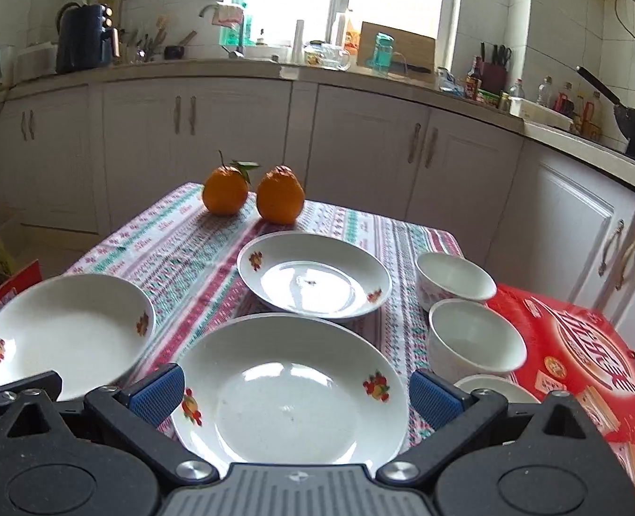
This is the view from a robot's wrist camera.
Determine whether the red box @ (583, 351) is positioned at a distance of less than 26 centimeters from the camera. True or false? false
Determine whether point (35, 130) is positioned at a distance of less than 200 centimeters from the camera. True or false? true
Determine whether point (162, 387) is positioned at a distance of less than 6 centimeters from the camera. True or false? false
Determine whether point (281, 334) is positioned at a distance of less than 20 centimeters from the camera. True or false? false
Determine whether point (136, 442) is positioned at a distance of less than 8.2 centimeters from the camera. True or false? true
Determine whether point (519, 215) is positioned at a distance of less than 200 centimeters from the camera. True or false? true
